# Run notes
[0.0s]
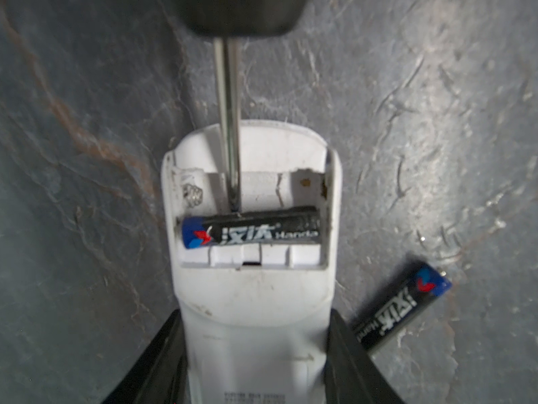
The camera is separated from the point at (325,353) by 87 mm.
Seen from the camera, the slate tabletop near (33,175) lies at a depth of 86 mm.
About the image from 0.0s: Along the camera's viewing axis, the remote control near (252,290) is 77 mm out.
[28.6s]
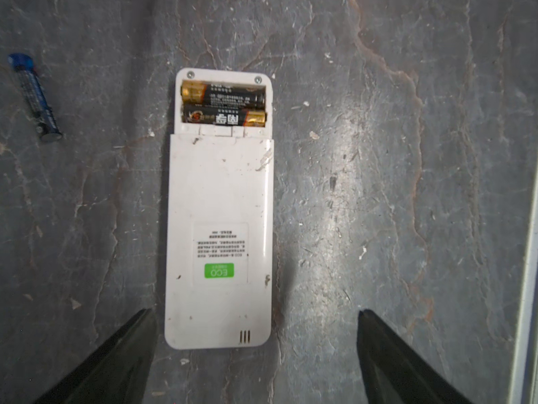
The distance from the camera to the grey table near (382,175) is 149 mm.
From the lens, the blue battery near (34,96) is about 107 mm away.
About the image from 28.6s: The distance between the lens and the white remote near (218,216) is 116 mm.
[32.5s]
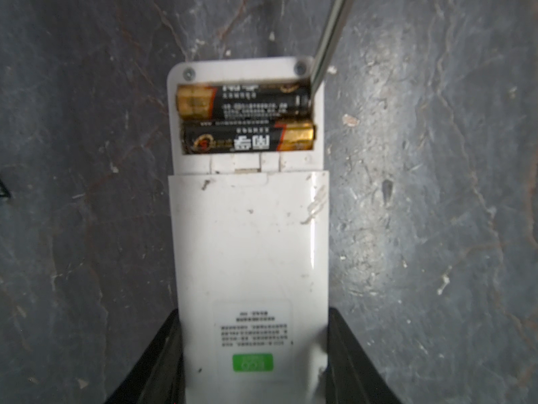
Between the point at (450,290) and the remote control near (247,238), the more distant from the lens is the point at (450,290).
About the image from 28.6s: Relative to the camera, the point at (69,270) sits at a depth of 119 mm.
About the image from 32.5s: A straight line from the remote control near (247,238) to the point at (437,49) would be 95 mm long.
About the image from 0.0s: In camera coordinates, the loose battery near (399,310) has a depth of 89 mm.
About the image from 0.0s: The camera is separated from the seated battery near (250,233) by 73 mm.
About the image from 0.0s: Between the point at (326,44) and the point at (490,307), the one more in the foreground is the point at (326,44).
